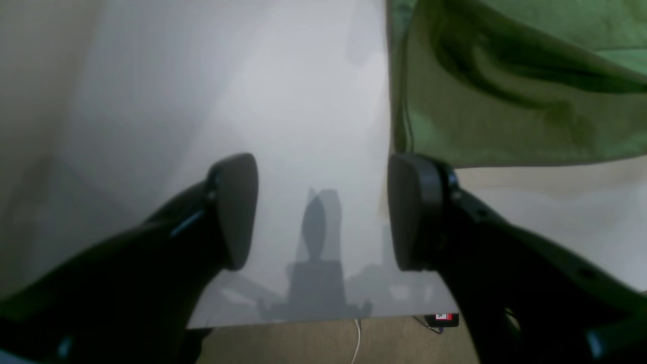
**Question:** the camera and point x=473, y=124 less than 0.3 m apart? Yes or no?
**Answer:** Yes

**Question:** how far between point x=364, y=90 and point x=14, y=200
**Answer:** 0.246 m

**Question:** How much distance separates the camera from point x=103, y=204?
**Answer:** 0.183 m

